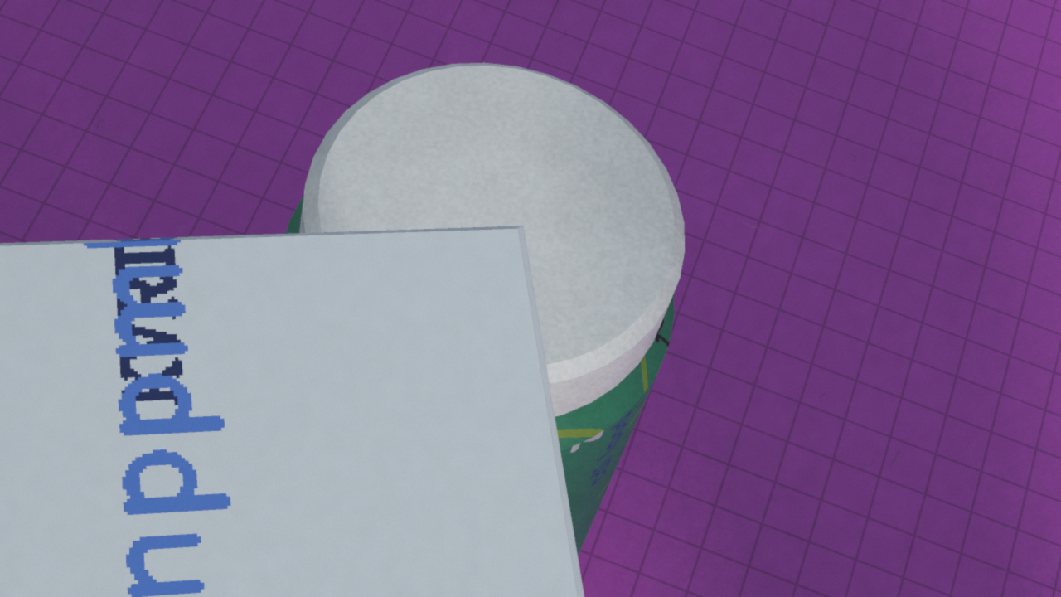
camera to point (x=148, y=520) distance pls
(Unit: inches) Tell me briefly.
The camera is 6.8 inches from point (x=148, y=520).
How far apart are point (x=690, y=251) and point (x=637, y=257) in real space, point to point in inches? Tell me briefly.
Around 6.3 inches.
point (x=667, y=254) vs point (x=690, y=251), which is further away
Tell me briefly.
Farther: point (x=690, y=251)
